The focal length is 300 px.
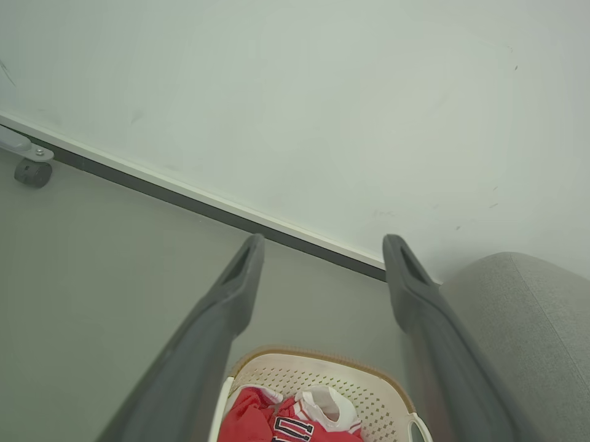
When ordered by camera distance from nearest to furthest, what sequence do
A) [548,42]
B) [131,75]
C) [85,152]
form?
[548,42], [131,75], [85,152]

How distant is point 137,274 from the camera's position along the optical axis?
0.589 metres

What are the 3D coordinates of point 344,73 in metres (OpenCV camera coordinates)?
(0.092, -0.270, 0.540)

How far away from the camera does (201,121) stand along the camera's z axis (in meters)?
0.621

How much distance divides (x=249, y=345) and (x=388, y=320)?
1.233 ft

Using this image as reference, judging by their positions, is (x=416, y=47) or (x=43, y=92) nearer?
(x=416, y=47)

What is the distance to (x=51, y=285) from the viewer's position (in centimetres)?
51.6

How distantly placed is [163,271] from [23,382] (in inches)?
10.46

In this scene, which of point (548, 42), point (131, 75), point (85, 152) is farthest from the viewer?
point (85, 152)

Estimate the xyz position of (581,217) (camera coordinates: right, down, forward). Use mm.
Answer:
(711, -11, 649)

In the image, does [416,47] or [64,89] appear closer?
[416,47]

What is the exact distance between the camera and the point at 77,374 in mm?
438

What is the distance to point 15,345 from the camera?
43.5 cm

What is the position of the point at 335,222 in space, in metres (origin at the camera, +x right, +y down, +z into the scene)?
(0.104, 0.004, 0.735)

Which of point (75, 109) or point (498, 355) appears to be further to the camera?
point (75, 109)

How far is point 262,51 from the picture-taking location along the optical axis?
0.535m

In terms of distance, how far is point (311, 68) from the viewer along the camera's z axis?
21.34 inches

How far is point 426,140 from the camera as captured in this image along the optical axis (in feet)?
1.941

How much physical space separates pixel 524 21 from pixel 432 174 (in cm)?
30.4

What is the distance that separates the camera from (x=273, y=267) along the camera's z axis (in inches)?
28.66

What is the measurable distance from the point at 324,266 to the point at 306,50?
50.8 centimetres

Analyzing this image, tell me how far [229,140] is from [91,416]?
1.700ft

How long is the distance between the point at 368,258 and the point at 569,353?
45.9cm
